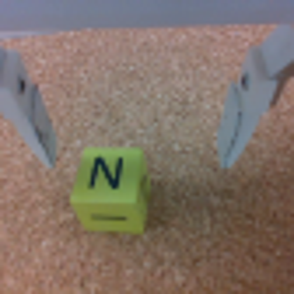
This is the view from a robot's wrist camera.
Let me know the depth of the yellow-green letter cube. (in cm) 18.9
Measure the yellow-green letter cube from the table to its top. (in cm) 3.3
